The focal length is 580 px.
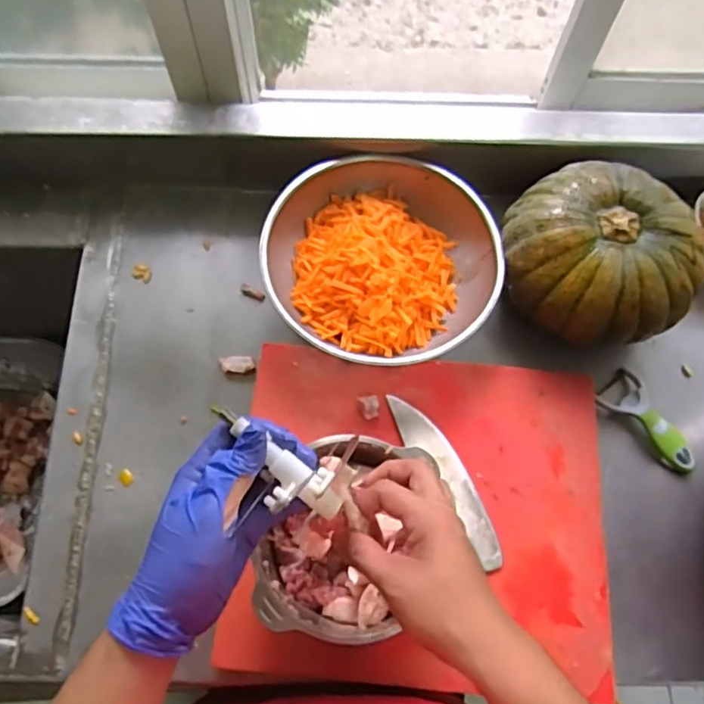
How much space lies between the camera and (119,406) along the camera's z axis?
2.257ft

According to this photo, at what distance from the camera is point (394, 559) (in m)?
0.40

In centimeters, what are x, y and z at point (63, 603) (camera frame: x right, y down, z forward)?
(-30.0, 26.1, 60.7)

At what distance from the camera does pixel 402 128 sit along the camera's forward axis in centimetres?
75.0

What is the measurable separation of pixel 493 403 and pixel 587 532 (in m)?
0.17

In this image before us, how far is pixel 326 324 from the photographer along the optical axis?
687mm

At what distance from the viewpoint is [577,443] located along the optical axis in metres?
0.65

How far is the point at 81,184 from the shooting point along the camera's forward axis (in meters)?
0.76

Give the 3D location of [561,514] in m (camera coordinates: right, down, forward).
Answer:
(0.224, 0.174, 0.627)

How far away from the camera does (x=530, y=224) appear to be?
650mm

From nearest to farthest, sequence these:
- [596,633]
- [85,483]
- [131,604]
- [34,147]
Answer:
[131,604], [596,633], [85,483], [34,147]

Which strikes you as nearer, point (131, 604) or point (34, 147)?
point (131, 604)

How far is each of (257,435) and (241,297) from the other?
0.36 m

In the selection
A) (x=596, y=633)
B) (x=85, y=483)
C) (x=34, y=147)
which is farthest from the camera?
(x=34, y=147)

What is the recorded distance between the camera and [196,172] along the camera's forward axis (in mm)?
759

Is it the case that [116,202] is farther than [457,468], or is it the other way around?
[116,202]

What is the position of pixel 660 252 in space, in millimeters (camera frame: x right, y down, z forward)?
(328, -106, 622)

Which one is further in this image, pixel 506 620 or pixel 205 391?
pixel 205 391

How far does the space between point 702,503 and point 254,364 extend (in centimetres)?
52.9

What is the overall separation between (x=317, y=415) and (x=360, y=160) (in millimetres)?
324

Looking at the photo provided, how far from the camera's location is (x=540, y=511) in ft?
2.06

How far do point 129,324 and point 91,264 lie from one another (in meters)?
0.10
